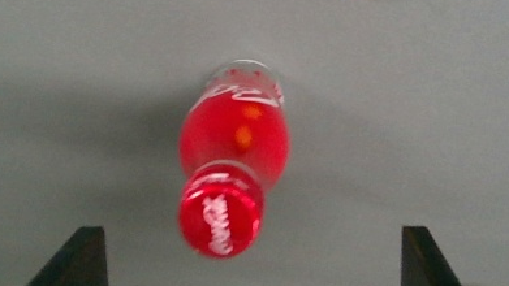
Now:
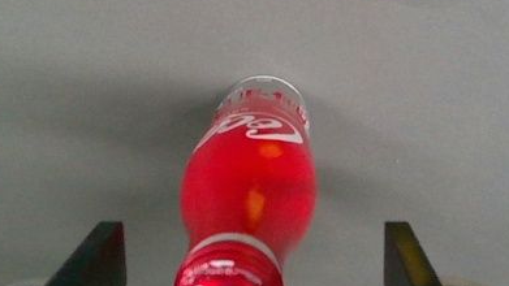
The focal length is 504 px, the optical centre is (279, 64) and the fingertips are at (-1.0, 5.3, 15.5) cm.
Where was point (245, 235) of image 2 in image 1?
[235, 161]
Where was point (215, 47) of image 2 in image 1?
[202, 35]
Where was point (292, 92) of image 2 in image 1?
[269, 73]
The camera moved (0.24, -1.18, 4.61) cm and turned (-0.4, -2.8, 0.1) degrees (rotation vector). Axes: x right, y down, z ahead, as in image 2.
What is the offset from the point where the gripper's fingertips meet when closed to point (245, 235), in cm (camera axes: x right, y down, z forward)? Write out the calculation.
Same point in image 1: (235, 161)
Lens distortion: small
With the camera's turn undone = (235, 161) rotated by (0.4, 2.8, -0.1) degrees = (260, 157)
Shift in y = 157 − 235 = -78 px
Pixels from centre = 157 − 64 = 93 px
Depth = (focal length × move down − pixels from centre × move ahead) ÷ shift = (504 × (-1.18) − 93 × 4.61) ÷ (-78) = (-594.72 − 428.73) ÷ (-78) = -1023.45 ÷ (-78) = 13.1 cm
Right of the camera = (x − centre x) × depth ÷ focal length = (245 − 279) × 13.1 ÷ 504 = -0.9 cm
Down from the camera = (y − centre y) × depth ÷ focal length = (235 − 64) × 13.1 ÷ 504 = 4.4 cm
From the fingertips = (right, down, depth) − fingertips = (-0.9, 4.4, 13.1) − (-1.0, 5.3, 15.5) = (0.1, -0.9, -2.4) cm
Between the fingers? maybe
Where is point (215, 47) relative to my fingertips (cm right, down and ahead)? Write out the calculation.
Same point in image 1: (202, 35)
Lens distortion: small
With the camera's turn undone = (202, 35) rotated by (0.4, 2.8, -0.1) degrees = (227, 32)
Shift in y = 32 − 47 = -15 px
Pixels from centre = 32 − 64 = -32 px
Depth = (focal length × move down − pixels from centre × move ahead) ÷ shift = (504 × (-1.18) − (-32) × 4.61) ÷ (-15) = (-594.72 − (-147.52)) ÷ (-15) = -447.2 ÷ (-15) = 29.8 cm
Right of the camera = (x − centre x) × depth ÷ focal length = (215 − 279) × 29.8 ÷ 504 = -3.8 cm
Down from the camera = (y − centre y) × depth ÷ focal length = (47 − 64) × 29.8 ÷ 504 = -1.0 cm
From the fingertips = (right, down, depth) − fingertips = (-3.8, -1.0, 29.8) − (-1.0, 5.3, 15.5) = (-2.8, -6.3, 14.3) cm
Between the fingers? no
